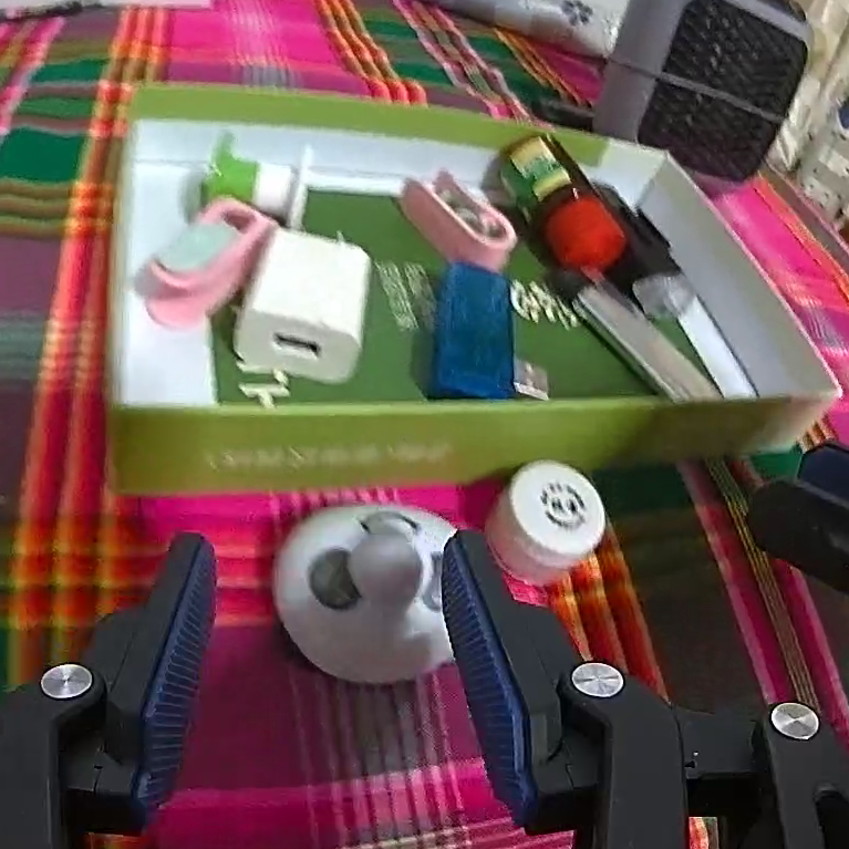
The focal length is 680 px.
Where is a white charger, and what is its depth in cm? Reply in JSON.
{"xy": [302, 309], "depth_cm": 18.1}
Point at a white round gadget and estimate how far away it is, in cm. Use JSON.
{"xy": [364, 608], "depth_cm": 13.5}
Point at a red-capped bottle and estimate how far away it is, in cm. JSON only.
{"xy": [558, 198], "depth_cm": 24.2}
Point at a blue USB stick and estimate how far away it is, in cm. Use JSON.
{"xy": [475, 331], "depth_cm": 19.9}
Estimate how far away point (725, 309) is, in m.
0.251
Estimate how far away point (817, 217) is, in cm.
39.5
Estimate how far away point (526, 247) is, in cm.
25.9
